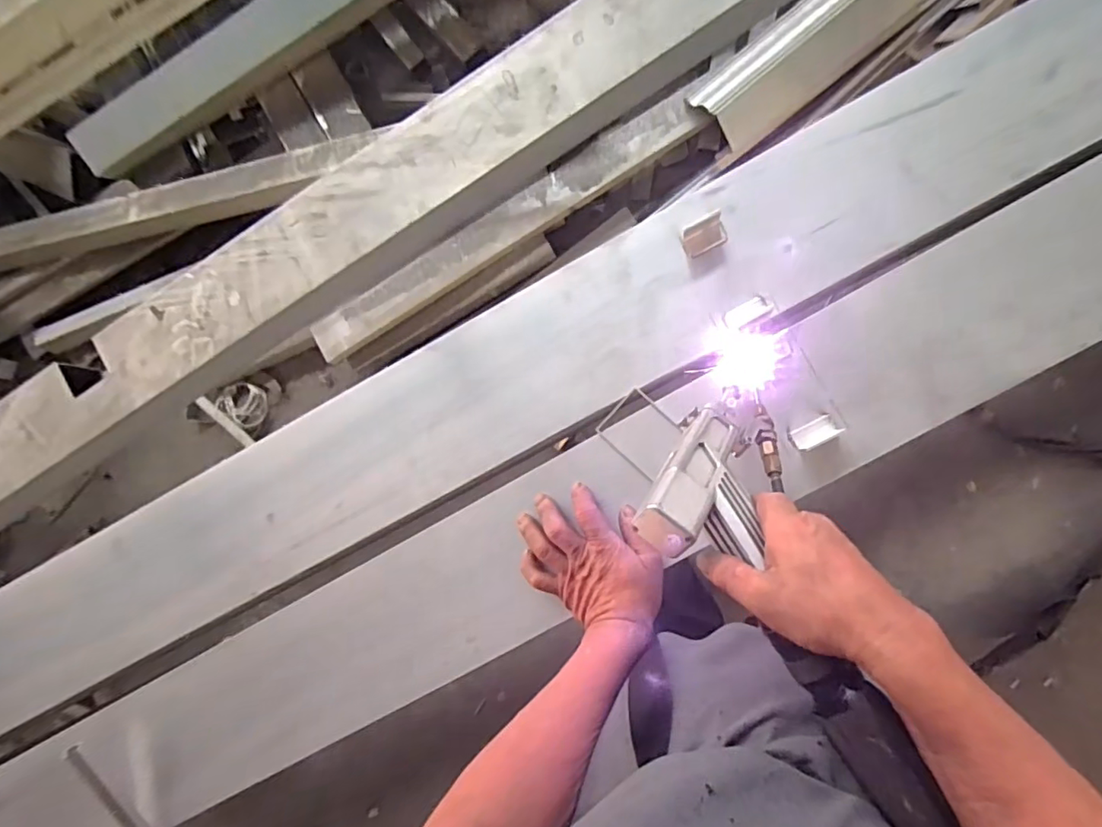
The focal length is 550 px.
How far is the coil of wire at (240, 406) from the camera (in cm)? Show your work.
Edge pixels: (222, 389), (265, 421)
Actual span ~ 14.1 cm
Span in the image = sqrt((265 - 222)**2 + (421 - 389)**2) = 54 px
Distance = focal length * actual span / span in the image = 550 * 14.1 / 54 = 143.6 cm
